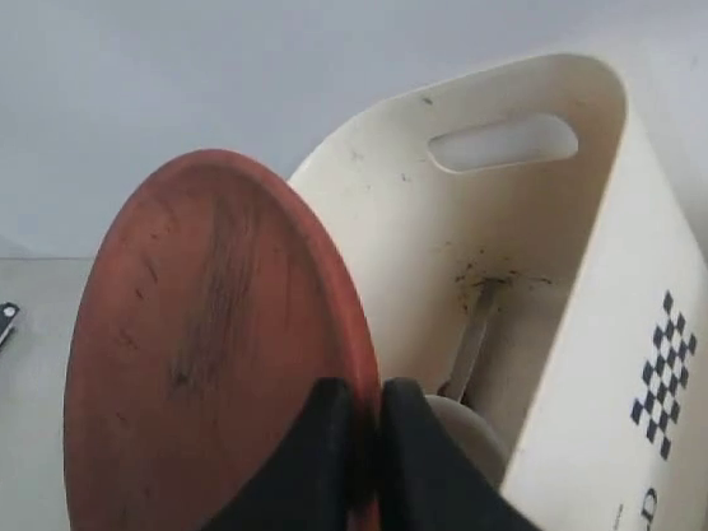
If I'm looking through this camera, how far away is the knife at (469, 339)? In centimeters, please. 36.5 cm.
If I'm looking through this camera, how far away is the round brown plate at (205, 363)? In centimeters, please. 15.9 cm.
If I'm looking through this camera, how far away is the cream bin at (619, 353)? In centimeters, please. 18.2 cm.
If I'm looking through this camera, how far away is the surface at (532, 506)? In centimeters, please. 15.1 cm.
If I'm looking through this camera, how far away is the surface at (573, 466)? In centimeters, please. 16.4 cm.
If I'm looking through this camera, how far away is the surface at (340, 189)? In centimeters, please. 33.4 cm.
